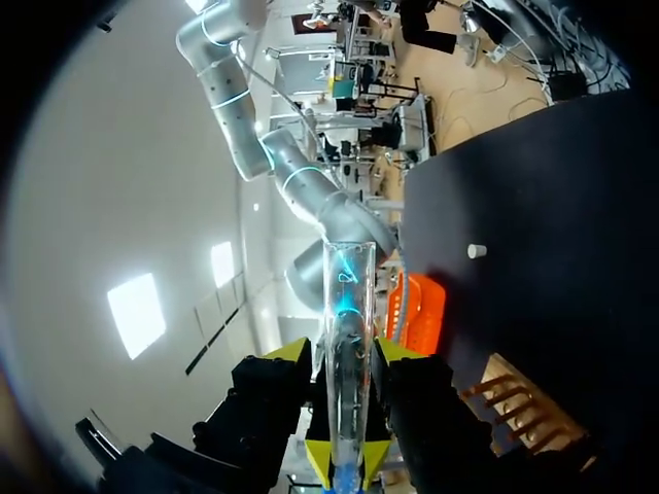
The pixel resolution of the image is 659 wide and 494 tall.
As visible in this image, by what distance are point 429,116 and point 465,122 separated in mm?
675

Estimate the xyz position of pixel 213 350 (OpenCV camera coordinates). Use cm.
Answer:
(-171.0, 126.1, 241.5)

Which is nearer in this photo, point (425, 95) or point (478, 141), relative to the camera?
point (478, 141)

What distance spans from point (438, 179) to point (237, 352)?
12.401ft

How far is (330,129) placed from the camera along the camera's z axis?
6.905 ft

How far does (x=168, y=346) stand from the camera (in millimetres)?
1534

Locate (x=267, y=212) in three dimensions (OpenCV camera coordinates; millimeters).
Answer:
(-1749, -1087, 4996)

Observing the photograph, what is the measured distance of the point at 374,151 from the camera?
4.242m

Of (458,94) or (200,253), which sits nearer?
(458,94)

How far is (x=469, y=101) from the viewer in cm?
106.6

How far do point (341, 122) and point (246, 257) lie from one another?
2.814 m

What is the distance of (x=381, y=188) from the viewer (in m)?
4.030

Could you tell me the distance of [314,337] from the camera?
585.4 centimetres

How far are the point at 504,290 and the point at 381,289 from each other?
11.564 feet

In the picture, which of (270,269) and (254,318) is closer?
(254,318)

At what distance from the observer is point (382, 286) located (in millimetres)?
3632

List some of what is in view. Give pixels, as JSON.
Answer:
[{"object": "test tube", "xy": [345, 298]}]

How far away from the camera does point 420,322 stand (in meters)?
0.407
